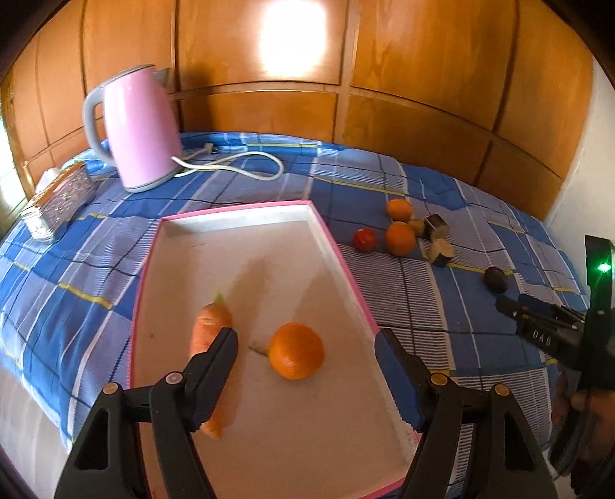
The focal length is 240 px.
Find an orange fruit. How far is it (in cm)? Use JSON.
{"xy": [295, 352], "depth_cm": 14.8}
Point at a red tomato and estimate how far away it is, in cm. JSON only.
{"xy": [364, 240], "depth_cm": 26.5}
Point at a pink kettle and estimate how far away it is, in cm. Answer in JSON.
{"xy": [139, 120], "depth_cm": 26.8}
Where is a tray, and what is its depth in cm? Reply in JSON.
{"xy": [329, 433], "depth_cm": 13.8}
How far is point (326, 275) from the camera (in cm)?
24.1
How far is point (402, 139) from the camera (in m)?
0.44
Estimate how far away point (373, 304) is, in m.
0.22
